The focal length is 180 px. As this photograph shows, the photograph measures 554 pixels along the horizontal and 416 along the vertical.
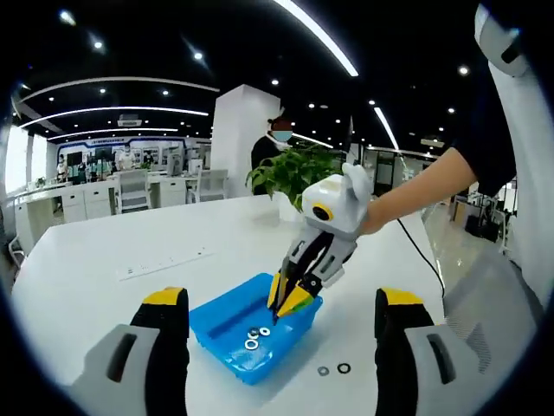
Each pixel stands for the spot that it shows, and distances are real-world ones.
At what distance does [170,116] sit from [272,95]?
10.859ft

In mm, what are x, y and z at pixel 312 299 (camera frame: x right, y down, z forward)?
(37, 109, 198)

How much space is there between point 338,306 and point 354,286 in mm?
81

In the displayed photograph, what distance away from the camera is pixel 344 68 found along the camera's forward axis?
193.3 cm

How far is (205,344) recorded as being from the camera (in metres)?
0.15

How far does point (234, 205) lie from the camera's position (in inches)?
40.30

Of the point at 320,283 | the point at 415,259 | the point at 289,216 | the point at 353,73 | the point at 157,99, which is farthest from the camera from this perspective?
the point at 157,99

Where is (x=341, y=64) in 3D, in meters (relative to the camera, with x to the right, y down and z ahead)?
(0.842, -2.003, 1.853)

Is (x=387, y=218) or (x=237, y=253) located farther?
(x=237, y=253)

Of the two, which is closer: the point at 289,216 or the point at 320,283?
the point at 320,283

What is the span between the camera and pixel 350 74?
2.09 m

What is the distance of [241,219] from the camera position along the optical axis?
780mm

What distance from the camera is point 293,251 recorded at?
0.804 ft

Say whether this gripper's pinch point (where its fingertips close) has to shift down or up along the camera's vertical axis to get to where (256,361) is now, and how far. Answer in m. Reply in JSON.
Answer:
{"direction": "down", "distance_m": 0.139}

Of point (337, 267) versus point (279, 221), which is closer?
point (337, 267)

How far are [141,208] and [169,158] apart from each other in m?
1.32

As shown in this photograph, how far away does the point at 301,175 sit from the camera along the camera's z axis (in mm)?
658

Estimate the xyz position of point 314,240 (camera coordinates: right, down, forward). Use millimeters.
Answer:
(46, 43, 244)

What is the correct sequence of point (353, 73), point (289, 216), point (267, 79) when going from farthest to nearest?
point (267, 79)
point (353, 73)
point (289, 216)

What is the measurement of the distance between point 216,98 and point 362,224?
4.37 m

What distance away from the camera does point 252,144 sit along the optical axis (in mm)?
3237

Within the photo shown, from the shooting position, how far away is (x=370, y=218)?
9.61 inches

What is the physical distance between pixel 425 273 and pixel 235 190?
3059 millimetres

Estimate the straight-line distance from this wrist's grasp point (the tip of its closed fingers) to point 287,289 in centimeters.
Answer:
11.2

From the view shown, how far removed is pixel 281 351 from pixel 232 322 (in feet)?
0.34

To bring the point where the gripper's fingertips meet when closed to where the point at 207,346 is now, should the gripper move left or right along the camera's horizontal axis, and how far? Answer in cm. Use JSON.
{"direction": "left", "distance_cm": 8.7}

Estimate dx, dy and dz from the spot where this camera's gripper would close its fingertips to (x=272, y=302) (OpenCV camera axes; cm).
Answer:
(-1.4, 5.8, 9.0)
